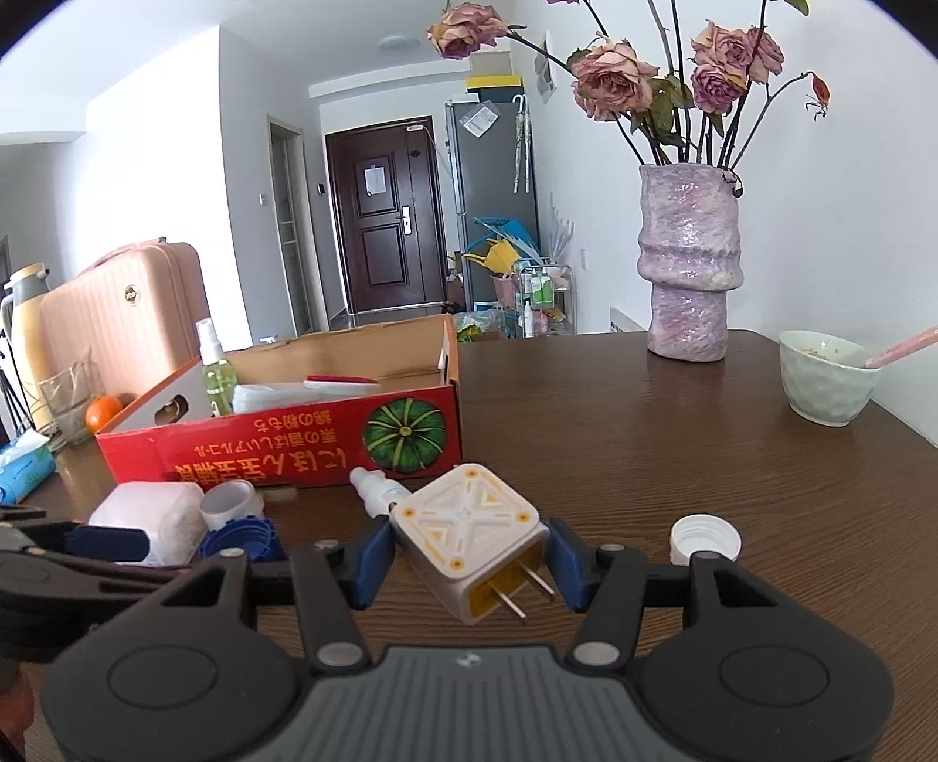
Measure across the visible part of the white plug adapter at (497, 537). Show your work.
Real size ≈ 4.0 cm
Edge pixels: (424, 581), (537, 514)
Apparent size = sqrt((537 - 424)^2 + (581 - 514)^2) = 131 px
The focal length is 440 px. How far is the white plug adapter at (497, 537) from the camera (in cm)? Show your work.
Depth = focal length * real size / apparent size = 440 * 4.0 / 131 = 13.4 cm
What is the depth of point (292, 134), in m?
3.138
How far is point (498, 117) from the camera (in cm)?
241.5
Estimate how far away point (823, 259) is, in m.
0.406
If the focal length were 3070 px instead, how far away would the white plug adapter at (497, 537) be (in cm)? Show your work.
Depth = focal length * real size / apparent size = 3070 * 4.0 / 131 = 93.7 cm
